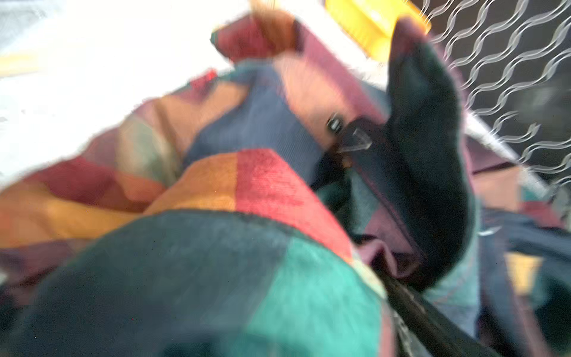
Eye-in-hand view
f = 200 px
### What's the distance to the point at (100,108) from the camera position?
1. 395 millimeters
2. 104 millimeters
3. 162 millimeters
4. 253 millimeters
4

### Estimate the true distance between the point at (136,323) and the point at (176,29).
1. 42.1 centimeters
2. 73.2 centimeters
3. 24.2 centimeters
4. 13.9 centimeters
1

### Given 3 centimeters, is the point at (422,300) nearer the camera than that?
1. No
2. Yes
1

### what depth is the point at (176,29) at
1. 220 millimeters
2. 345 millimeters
2

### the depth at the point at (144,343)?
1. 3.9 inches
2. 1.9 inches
2

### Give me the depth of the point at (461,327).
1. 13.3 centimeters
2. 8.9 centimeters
2

